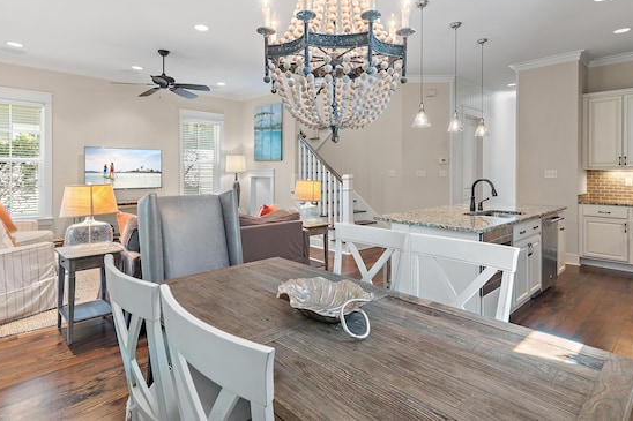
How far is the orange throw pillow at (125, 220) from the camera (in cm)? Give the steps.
Opposite edges: (121, 211), (121, 235)
Physical span ≈ 22.6 cm
Span in the image = 235 − 211 = 24 px
Focal length ≈ 370 px
Depth = focal length × physical span / span in the image = 370 × 22.6 / 24 = 348.4 cm
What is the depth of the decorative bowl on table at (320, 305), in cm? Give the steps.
Opposite edges: (277, 287), (370, 333)
Physical span ≈ 39.1 cm
Span in the image = √((370 − 277)² + (333 − 287)²) = 104 px
Depth = focal length × physical span / span in the image = 370 × 39.1 / 104 = 139.1 cm
